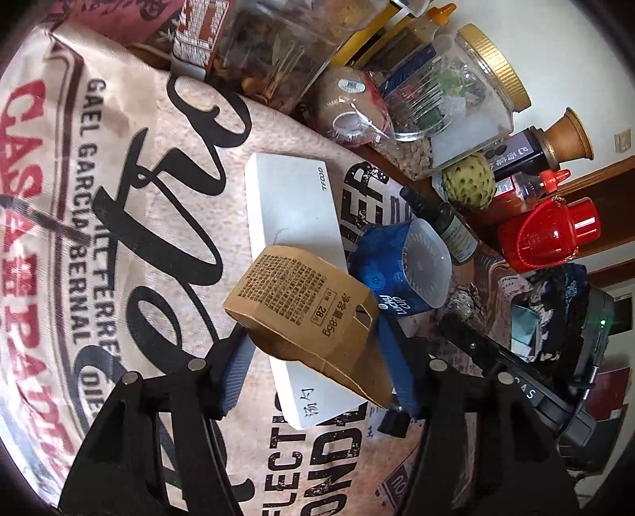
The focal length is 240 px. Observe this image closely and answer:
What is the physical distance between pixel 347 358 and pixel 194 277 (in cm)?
8.0

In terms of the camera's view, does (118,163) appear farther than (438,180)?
No

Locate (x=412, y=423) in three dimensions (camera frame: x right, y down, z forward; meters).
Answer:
(0.079, 0.140, 0.158)

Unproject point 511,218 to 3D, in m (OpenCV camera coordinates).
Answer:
(0.274, -0.054, 0.263)

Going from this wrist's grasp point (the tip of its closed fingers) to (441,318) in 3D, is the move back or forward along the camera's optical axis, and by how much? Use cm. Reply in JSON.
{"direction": "forward", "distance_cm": 7.0}

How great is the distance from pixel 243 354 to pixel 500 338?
0.374 meters

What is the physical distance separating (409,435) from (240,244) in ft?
0.655

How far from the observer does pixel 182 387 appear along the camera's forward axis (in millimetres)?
62

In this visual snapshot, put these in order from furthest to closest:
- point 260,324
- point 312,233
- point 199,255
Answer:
point 312,233 → point 199,255 → point 260,324

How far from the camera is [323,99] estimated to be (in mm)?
145

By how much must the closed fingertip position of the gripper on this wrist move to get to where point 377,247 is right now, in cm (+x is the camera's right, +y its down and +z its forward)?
(3.8, -4.0, 1.9)

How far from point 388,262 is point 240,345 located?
9.2 cm

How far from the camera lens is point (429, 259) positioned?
0.144 m

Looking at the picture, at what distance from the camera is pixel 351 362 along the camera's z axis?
0.091m

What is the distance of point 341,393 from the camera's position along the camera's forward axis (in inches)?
4.61

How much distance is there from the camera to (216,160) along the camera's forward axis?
126 mm

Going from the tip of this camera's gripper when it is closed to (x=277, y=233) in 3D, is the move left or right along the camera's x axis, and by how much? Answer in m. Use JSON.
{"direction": "left", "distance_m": 0.020}

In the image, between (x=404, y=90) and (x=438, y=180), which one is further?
(x=438, y=180)

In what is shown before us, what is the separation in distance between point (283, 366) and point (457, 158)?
0.749 ft

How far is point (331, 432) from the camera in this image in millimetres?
124

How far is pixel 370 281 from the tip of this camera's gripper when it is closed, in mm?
41

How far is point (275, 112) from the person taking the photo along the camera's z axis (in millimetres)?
112

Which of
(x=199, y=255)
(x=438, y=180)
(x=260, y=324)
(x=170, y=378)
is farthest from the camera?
(x=438, y=180)

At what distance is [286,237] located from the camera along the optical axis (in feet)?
0.415

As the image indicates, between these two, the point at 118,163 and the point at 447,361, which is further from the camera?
the point at 447,361

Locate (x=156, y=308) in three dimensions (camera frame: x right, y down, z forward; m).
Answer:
(-0.077, 0.025, 0.097)

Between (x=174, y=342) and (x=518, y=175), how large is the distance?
0.395 meters
